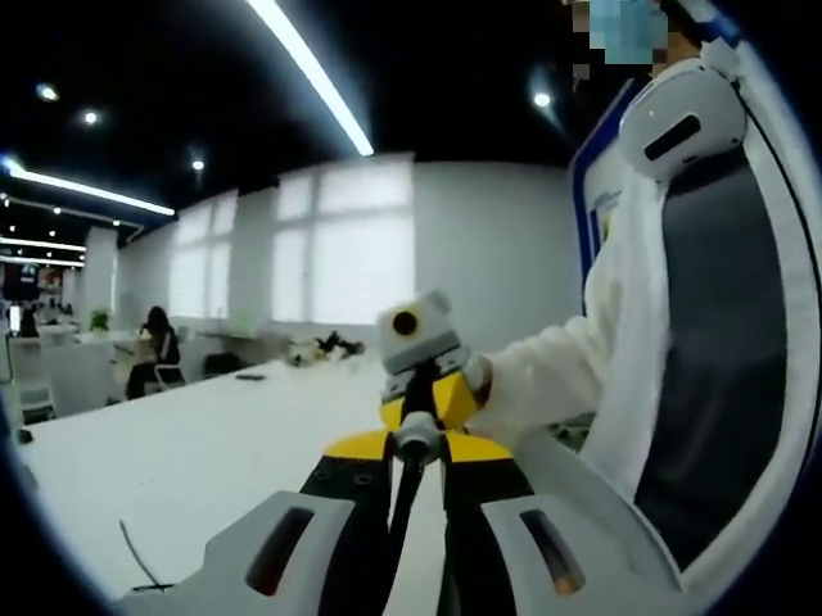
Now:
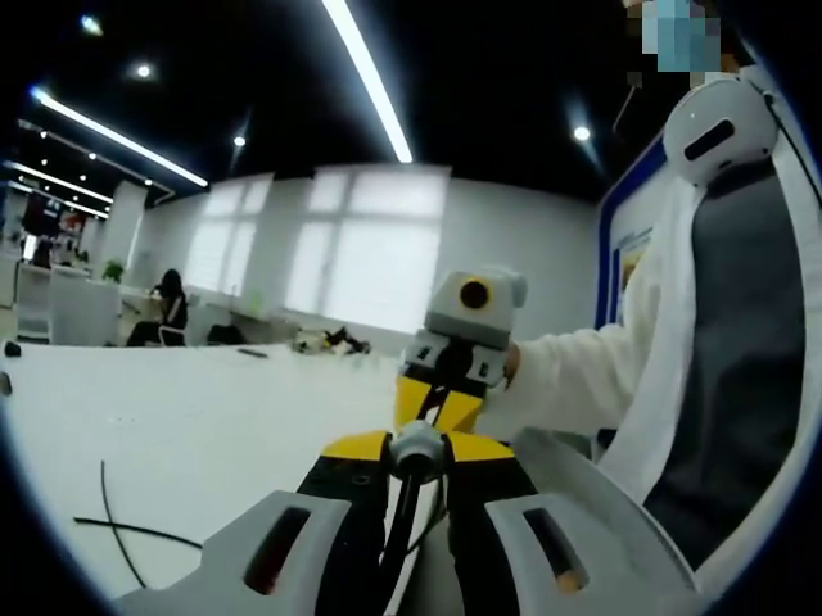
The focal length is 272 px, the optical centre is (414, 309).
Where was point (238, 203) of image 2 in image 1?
[208, 226]
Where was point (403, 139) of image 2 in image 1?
[362, 133]
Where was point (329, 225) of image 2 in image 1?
[302, 231]
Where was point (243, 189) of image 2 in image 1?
[210, 210]
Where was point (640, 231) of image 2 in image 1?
[614, 191]
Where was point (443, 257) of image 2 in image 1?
[420, 244]
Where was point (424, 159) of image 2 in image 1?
[384, 148]
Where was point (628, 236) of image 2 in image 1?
[603, 196]
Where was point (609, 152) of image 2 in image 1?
[570, 116]
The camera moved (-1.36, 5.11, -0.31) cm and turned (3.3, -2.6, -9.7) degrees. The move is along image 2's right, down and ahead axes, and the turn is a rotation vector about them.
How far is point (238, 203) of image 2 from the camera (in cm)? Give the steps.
Same point in image 1: (208, 226)
Lens distortion: too large to triangulate
Depth ≈ 301.8 cm
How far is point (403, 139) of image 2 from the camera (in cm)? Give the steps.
Same point in image 1: (362, 133)
Lens distortion: too large to triangulate
Depth ≈ 204.1 cm
